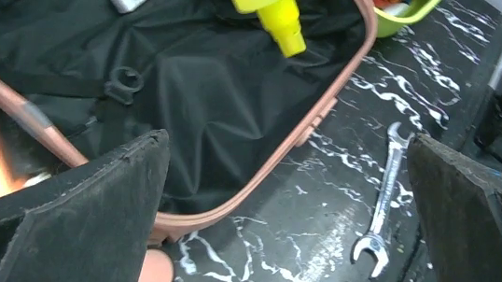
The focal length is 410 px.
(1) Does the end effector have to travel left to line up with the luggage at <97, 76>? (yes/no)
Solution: yes
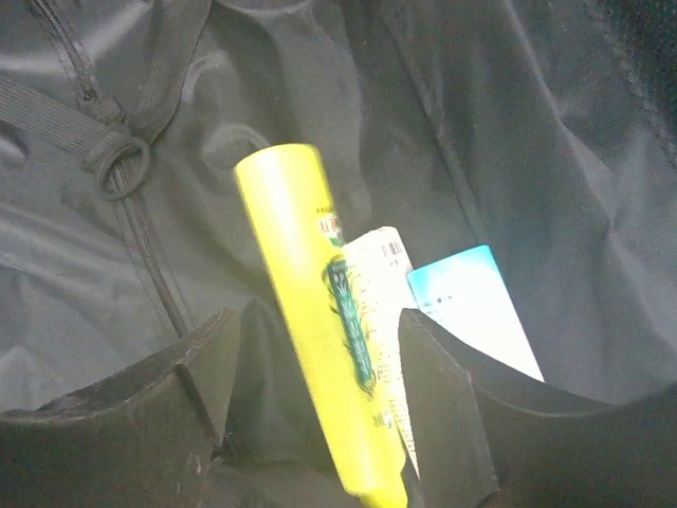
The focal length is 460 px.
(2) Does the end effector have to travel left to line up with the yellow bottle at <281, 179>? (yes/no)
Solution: yes
